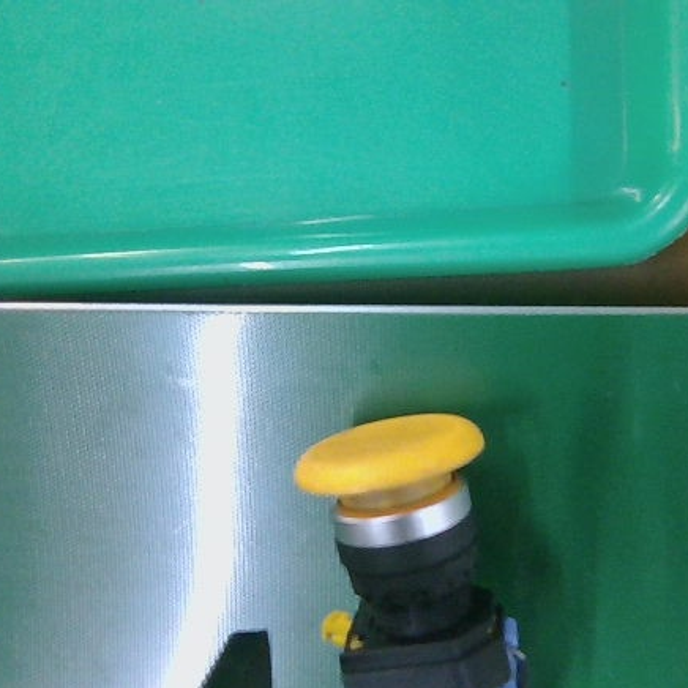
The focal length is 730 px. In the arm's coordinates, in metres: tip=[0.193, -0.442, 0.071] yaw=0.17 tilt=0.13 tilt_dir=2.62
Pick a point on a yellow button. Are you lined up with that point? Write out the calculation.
Yellow button: pixel (400, 537)
Going straight down, the gripper lands at: (490, 645)
Offset right in the picture: about -0.016 m
Offset up in the picture: about 0.029 m
Picture right, in the arm's axes = (cos(yaw), sin(yaw)) = (cos(0.17), sin(0.17)) = (0.986, 0.169)
Picture up, in the arm's axes = (-sin(yaw), cos(yaw)) = (-0.169, 0.986)
Move = offset right * picture right + offset up * picture up = -0.016 * (0.986, 0.169) + 0.029 * (-0.169, 0.986) = (-0.021, 0.026) m
New position = tip + move = (0.193, -0.442) + (-0.021, 0.026) = (0.172, -0.416) m
Length of the move = sqrt((-0.021)^2 + 0.026^2) = 0.033 m
Lined up (within 0.02 m)? 0.033 >= 0.02, so no
